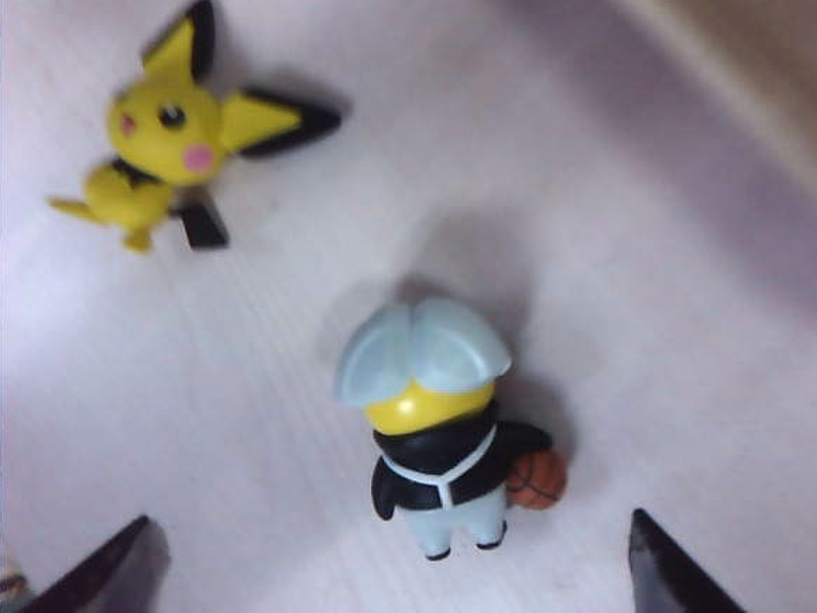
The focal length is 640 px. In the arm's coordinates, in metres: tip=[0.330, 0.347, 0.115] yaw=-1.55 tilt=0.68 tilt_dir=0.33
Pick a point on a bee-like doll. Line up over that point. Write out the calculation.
Bee-like doll: pixel (436, 423)
Going straight down, the gripper lands at: (472, 460)
Gap right in the image ≈ -0.007 m
Gap up in the image ≈ 0.008 m
Image right, in the arm's axes = (cos(yaw), sin(yaw)) = (cos(-1.55), sin(-1.55)) = (0.021, -1.000)
Image up, in the arm's axes = (-sin(yaw), cos(yaw)) = (1.000, 0.021)
Move = gap right × image right + gap up × image up = -0.007 × (0.021, -1.000) + 0.008 × (1.000, 0.021) = (0.008, 0.007) m
Goal = tip + move = (0.330, 0.347) + (0.008, 0.007) = (0.338, 0.354) m
Length of the move = √(0.008² + 0.007²) = 0.011 m
Lined up before moving (within 0.02 m)? 0.011 < 0.02, so yes
